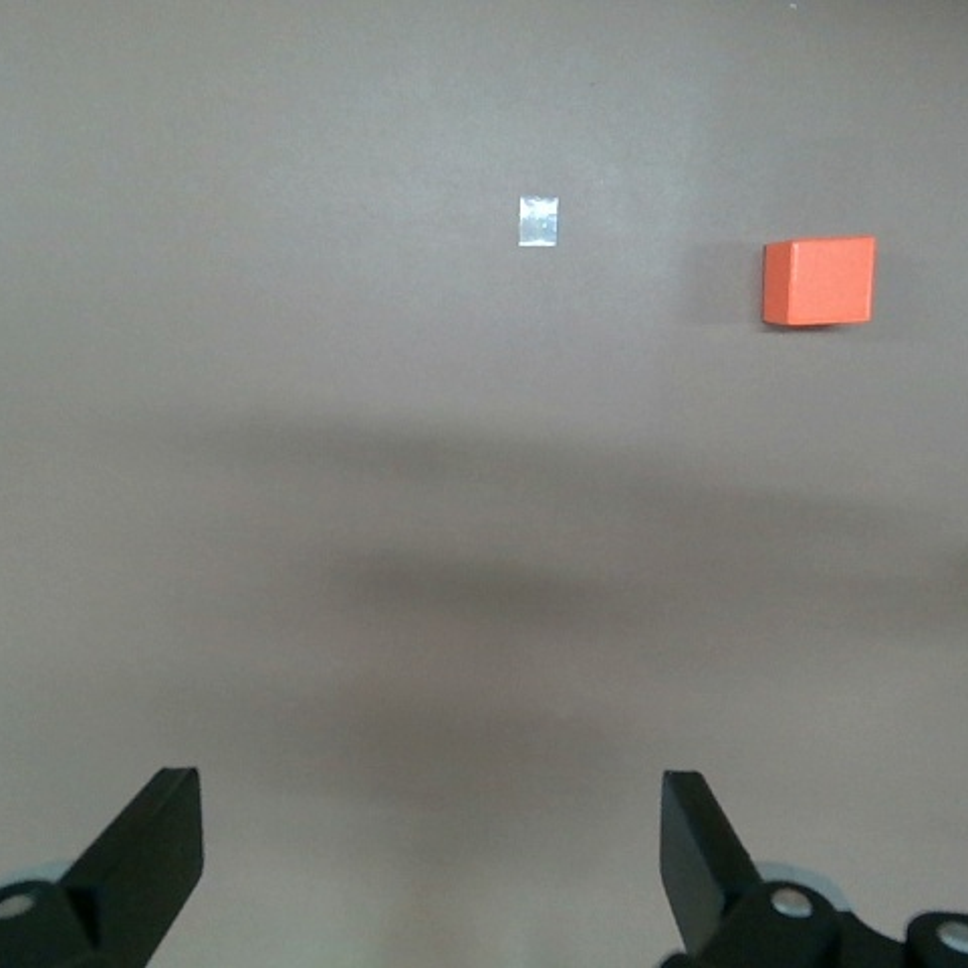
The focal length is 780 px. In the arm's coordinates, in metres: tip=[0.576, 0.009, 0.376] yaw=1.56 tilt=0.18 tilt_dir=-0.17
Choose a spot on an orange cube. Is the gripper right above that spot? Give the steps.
Orange cube: pixel (819, 281)
Where the gripper would land: (481, 435)
Error right in the image ≈ 0.204 m
Error up in the image ≈ 0.097 m
Image right, in the arm's axes = (cos(yaw), sin(yaw)) = (cos(1.56), sin(1.56)) = (0.011, 1.000)
Image up, in the arm's axes = (-sin(yaw), cos(yaw)) = (-1.000, 0.011)
Move = error right × image right + error up × image up = 0.204 × (0.011, 1.000) + 0.097 × (-1.000, 0.011) = (-0.095, 0.205) m
Target = tip + move = (0.576, 0.009) + (-0.095, 0.205) = (0.481, 0.214) m
Distance to move = √((-0.095)² + 0.205²) = 0.226 m
Lined up (within 0.02 m)? 0.226 ≥ 0.02, so no
